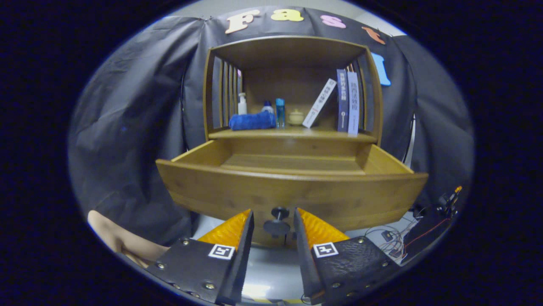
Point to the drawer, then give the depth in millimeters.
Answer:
(292, 191), 150 millimeters

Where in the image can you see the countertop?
[292,133]

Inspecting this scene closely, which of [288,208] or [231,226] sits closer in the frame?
[231,226]

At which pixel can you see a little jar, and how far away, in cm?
(295, 117), 57.6 cm

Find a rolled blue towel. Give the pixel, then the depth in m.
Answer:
[252, 121], 0.466 m

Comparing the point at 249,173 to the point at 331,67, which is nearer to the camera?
the point at 249,173

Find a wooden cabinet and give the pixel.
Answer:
[292,46]

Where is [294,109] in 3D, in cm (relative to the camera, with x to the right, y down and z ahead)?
(9.9, -28.9, 66.8)

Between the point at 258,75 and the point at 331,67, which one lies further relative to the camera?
the point at 258,75

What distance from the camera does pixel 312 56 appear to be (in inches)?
16.59

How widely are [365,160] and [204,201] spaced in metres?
0.442

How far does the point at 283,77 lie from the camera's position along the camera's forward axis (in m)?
0.613

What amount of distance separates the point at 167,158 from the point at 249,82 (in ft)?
2.129

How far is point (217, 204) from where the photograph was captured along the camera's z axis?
19.1 centimetres

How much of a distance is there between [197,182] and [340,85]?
52.0 cm

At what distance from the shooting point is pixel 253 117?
0.469 meters

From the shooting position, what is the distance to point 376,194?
13.5 centimetres

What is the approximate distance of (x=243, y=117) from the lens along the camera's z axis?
46.3 centimetres

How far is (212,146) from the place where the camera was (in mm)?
395

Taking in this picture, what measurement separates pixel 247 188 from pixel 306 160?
0.347 metres

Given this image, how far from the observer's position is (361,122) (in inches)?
17.24

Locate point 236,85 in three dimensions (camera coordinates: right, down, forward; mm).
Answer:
(-185, -407, 571)
